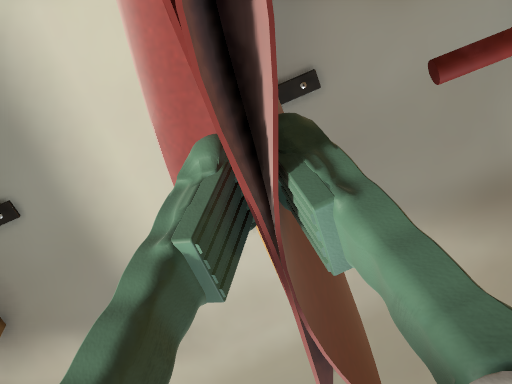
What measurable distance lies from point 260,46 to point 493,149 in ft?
2.081

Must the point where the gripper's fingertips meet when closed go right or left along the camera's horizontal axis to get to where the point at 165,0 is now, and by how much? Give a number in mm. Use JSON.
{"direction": "left", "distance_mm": 18}

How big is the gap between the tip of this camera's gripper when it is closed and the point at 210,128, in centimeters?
9.5

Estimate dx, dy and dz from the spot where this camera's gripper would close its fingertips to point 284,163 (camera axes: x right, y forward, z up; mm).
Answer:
(6, -24, -1)

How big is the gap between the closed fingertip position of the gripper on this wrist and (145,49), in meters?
0.105

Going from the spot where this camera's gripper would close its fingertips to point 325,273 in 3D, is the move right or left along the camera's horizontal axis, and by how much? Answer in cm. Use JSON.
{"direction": "right", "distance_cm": 2.3}

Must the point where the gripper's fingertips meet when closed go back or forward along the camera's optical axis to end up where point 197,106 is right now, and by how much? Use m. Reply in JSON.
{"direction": "forward", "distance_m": 0.082}

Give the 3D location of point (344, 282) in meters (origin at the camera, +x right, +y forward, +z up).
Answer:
(0.036, 0.188, -0.037)

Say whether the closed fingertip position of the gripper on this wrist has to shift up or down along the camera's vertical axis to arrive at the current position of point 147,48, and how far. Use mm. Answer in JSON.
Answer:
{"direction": "up", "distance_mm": 57}

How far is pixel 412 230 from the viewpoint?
0.084 metres

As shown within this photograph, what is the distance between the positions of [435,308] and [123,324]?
0.183 feet

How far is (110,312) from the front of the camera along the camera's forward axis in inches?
3.61

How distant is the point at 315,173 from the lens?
0.104m

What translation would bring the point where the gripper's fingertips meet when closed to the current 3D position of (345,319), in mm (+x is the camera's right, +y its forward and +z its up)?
(31, 31, -54)

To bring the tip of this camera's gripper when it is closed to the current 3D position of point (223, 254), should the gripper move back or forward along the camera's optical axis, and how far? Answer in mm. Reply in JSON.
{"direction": "back", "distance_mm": 24}

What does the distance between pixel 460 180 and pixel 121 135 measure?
18.22 inches

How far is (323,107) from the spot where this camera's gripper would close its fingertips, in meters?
0.456

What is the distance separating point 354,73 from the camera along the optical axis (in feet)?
1.845

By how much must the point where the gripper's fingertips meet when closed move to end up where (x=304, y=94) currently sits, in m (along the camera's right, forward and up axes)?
(0.058, 0.422, 0.110)

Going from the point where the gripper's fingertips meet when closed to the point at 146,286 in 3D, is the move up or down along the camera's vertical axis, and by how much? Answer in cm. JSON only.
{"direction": "down", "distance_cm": 2.7}
